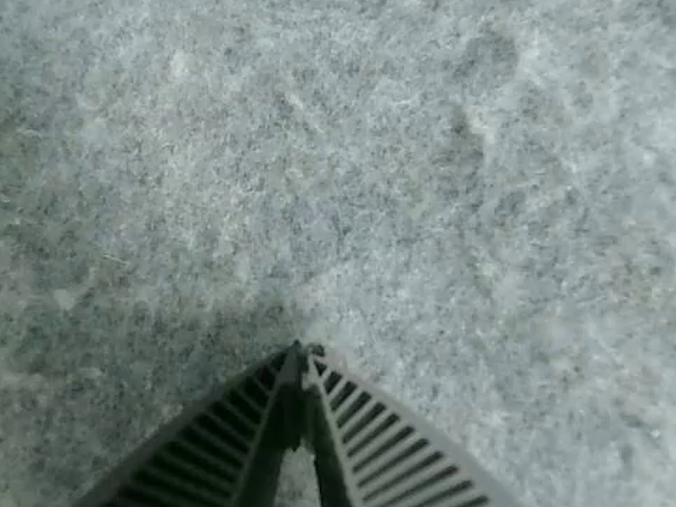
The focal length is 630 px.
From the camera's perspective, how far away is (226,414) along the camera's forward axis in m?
0.107

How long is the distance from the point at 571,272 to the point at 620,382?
24mm

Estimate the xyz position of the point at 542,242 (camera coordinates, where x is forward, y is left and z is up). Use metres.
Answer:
(0.133, -0.043, 0.002)

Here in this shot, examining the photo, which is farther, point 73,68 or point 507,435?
point 73,68

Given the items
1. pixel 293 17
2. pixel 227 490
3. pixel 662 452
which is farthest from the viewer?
pixel 293 17

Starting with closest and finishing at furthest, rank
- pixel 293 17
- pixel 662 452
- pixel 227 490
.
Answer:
pixel 227 490 → pixel 662 452 → pixel 293 17

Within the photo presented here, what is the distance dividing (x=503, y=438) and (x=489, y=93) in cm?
7.3

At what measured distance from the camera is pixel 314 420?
0.364ft

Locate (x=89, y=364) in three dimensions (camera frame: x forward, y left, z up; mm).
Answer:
(143, 56, -25)

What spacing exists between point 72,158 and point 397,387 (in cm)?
9.1

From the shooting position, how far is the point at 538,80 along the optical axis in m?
0.137

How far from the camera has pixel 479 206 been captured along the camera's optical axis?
136 millimetres

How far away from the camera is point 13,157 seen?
0.150 m

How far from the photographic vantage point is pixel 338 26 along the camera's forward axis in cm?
14.5

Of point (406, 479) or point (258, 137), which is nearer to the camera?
point (406, 479)

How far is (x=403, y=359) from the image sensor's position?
13.4cm

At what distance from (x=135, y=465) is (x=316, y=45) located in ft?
0.319

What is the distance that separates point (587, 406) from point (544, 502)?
2.1 centimetres

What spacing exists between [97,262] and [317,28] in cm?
7.3

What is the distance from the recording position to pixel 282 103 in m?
0.144

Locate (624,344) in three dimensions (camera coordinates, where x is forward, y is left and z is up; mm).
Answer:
(129, -58, -18)

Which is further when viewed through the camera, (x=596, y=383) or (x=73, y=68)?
(x=73, y=68)

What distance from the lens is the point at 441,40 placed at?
0.464 feet
